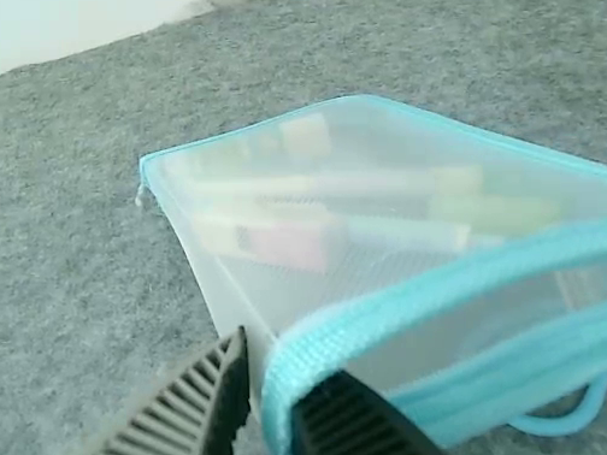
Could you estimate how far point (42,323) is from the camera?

0.238 metres

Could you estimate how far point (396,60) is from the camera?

0.313 metres

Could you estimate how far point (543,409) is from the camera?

0.177 metres

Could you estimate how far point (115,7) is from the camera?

0.378 metres

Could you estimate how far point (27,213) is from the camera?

0.285 metres

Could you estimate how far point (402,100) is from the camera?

0.292 metres

